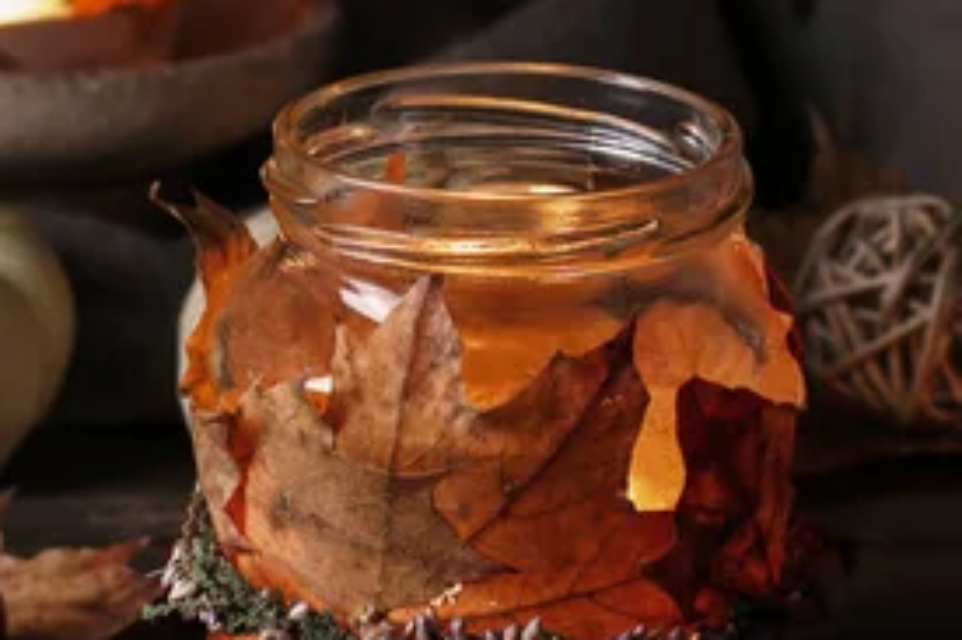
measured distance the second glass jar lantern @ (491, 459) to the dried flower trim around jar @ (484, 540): 1.3cm
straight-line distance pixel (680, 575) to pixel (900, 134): 25.6cm
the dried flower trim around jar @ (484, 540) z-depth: 68.7cm
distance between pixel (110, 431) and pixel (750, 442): 20.7cm
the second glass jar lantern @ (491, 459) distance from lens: 68.2cm
